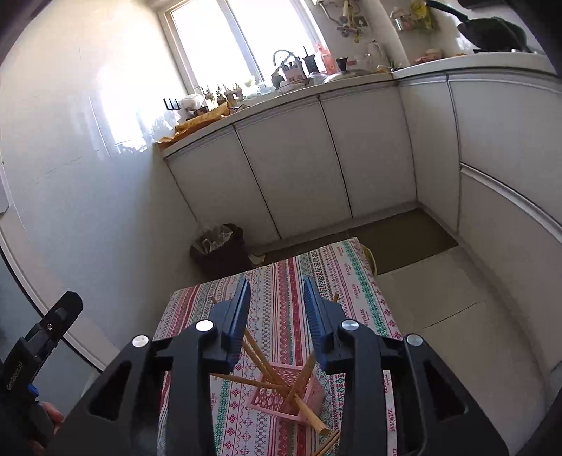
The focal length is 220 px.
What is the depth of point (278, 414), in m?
0.194
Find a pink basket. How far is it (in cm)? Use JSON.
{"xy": [268, 401], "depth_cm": 22.8}
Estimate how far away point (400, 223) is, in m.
1.050
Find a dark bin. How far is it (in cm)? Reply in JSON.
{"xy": [229, 260], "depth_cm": 96.2}
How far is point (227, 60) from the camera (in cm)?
124.9
